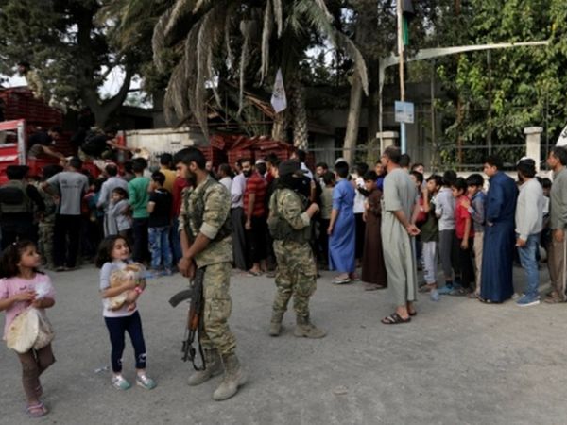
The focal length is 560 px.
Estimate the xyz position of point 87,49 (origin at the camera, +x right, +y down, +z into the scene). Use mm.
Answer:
(-6873, -5713, 19151)

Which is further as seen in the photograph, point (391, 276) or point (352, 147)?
point (352, 147)

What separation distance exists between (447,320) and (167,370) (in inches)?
115

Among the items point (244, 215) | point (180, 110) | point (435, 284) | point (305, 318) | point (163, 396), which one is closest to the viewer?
point (163, 396)

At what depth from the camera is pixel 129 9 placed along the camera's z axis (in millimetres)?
14257

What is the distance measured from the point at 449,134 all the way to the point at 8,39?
1421cm

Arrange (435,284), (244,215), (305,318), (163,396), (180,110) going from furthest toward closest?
(180,110) → (244,215) → (435,284) → (305,318) → (163,396)

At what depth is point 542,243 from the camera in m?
7.49

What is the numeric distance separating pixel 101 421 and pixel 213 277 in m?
1.19

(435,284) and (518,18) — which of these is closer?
(435,284)

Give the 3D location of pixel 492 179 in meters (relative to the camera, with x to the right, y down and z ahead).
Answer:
(2.29, -0.36, 6.22)

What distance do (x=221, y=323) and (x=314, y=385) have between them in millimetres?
845

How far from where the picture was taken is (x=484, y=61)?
15511 mm

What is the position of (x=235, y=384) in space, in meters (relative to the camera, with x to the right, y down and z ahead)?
(-0.34, 1.23, 3.94)

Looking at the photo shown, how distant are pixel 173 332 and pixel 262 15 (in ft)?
35.8

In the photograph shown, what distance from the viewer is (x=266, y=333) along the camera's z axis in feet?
17.5

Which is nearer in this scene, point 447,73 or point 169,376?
point 169,376

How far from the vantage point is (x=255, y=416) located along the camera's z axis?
3628 mm

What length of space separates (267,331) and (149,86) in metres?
15.0

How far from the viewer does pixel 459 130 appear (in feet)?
53.9

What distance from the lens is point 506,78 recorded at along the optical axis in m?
15.2

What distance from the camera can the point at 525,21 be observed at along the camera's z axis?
14.5m

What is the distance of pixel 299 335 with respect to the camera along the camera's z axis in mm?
5201
